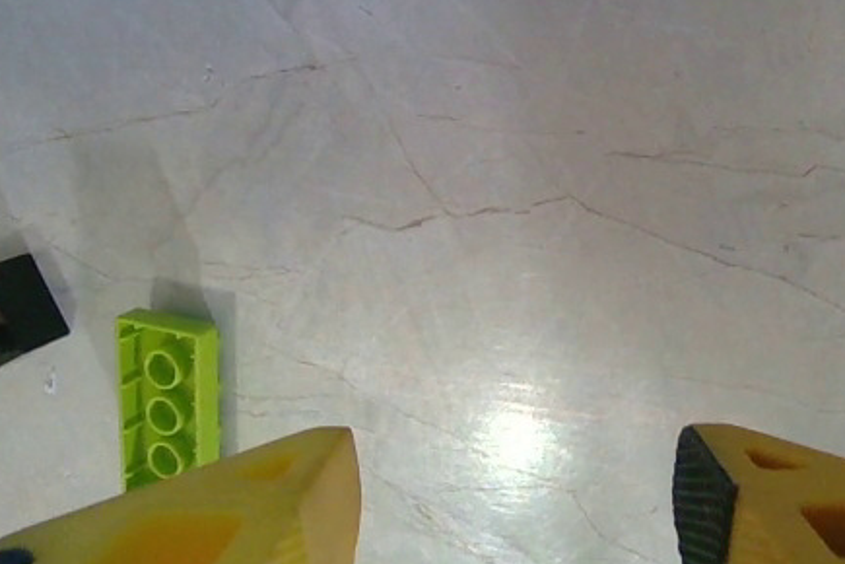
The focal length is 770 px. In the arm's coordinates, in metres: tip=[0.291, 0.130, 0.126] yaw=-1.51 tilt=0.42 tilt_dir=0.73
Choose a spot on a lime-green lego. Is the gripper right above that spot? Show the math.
Lime-green lego: pixel (166, 391)
Spot straight below the gripper: (631, 255)
Gap right in the image ≈ -0.149 m
Gap up in the image ≈ -0.051 m
Image right, in the arm's axes = (cos(yaw), sin(yaw)) = (cos(-1.51), sin(-1.51)) = (0.061, -0.998)
Image up, in the arm's axes = (-sin(yaw), cos(yaw)) = (0.998, 0.061)
Move = gap right × image right + gap up × image up = -0.149 × (0.061, -0.998) + (-0.051) × (0.998, 0.061) = (-0.060, 0.146) m
Target = tip + move = (0.291, 0.130) + (-0.060, 0.146) = (0.231, 0.276) m
Distance to move = √((-0.060)² + 0.146²) = 0.158 m
Lined up (within 0.02 m)? 0.158 ≥ 0.02, so no
